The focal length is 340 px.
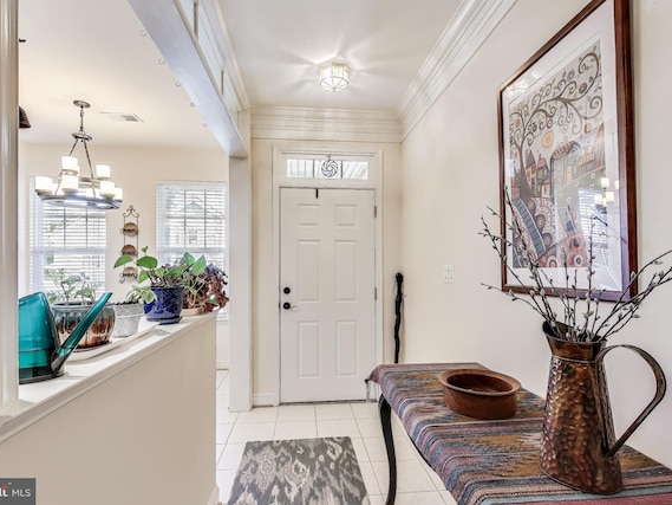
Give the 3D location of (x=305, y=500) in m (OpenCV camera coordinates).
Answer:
(-0.17, 1.39, 1.89)

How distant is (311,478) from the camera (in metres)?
2.08

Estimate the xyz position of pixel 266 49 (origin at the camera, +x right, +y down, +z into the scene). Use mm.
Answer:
(-466, -1352, 2238)

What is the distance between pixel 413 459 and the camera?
2.31 meters

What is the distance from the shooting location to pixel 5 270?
0.53m

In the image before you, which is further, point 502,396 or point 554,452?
point 502,396

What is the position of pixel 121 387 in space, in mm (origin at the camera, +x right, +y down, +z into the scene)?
(-598, 374, 928)

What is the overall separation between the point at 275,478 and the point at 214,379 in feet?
2.54

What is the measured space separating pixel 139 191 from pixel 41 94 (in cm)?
150

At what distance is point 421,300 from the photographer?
2.76 m

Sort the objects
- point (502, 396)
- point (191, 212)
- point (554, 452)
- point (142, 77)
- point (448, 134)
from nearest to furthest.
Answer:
point (554, 452) < point (502, 396) < point (448, 134) < point (142, 77) < point (191, 212)

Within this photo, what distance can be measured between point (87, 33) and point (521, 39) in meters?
2.52

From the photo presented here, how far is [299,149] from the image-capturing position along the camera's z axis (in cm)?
318

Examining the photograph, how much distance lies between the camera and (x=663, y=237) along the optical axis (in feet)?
2.99

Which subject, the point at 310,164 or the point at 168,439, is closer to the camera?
the point at 168,439

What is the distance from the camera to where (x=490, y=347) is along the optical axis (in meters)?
1.71

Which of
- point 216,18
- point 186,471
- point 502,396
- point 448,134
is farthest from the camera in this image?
point 448,134

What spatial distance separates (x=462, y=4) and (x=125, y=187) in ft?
13.5

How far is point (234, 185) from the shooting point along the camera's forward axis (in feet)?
9.87

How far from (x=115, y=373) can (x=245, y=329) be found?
2155 millimetres

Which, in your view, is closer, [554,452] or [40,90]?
[554,452]

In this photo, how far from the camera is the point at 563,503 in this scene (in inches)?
29.8

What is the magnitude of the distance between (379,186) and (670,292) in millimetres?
2549
